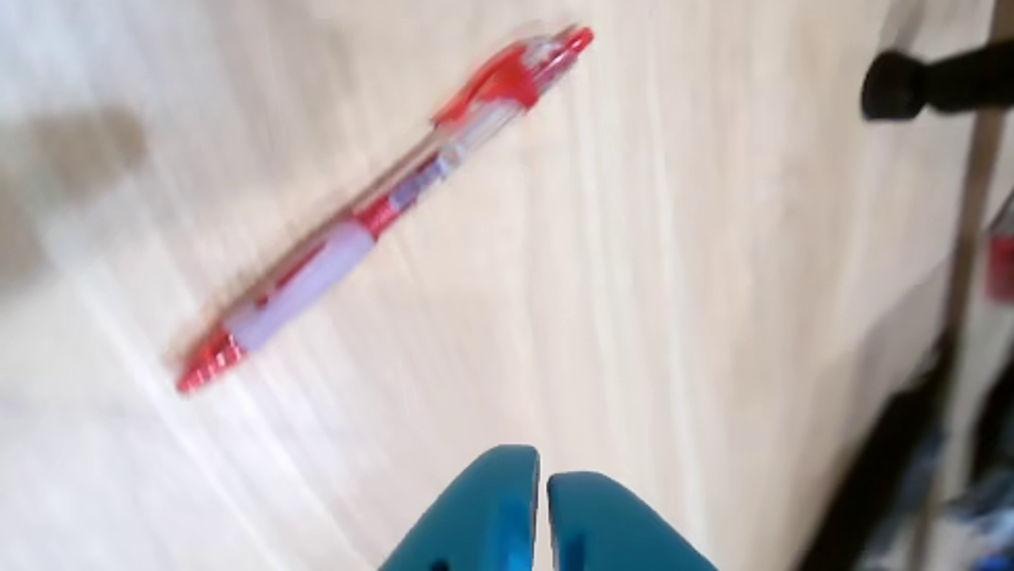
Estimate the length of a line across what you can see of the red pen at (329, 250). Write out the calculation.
Actual span ~ 15.5 cm
Opposite edges: (179, 391), (574, 23)
Apparent span = sqrt((574 - 179)**2 + (391 - 23)**2) = 540 px
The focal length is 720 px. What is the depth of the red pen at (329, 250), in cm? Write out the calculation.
Depth = focal length * actual span / apparent span = 720 * 15.5 / 540 = 20.7 cm
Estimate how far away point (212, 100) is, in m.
0.161
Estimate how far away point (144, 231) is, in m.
0.162
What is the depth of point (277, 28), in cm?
16.5
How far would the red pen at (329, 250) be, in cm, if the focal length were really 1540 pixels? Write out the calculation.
Depth = focal length * actual span / apparent span = 1540 * 15.5 / 540 = 44.2 cm
